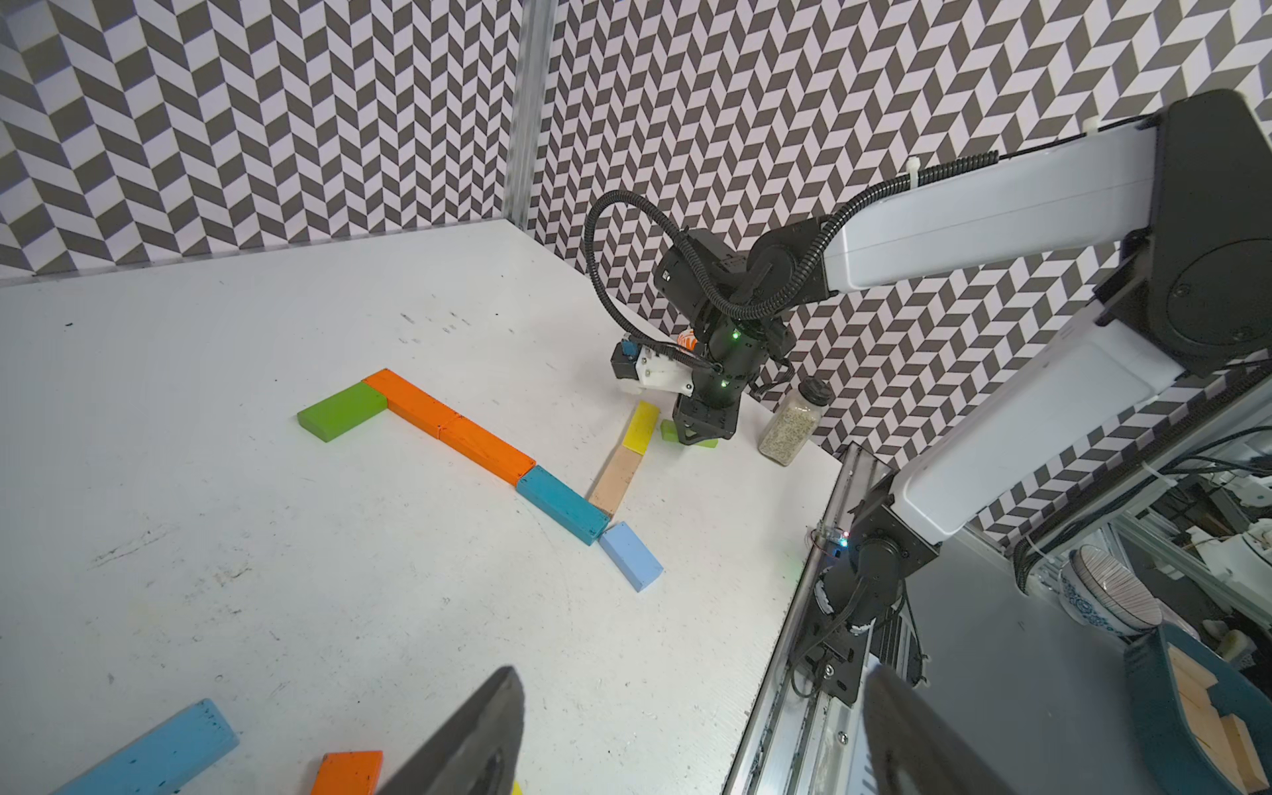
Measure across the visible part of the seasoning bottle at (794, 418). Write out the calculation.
Real size ≈ 11.8 cm
Opposite edges: (769, 458), (820, 379)
Apparent size = sqrt((820 - 769)^2 + (458 - 379)^2) = 94 px
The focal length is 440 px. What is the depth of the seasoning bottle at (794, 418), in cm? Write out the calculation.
Distance from the camera = focal length * real size / apparent size = 440 * 11.8 / 94 = 55.2 cm
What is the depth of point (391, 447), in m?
0.409
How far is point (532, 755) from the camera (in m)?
0.297
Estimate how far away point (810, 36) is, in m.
0.548
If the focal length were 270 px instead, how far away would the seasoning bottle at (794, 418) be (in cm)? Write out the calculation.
Distance from the camera = focal length * real size / apparent size = 270 * 11.8 / 94 = 33.9 cm
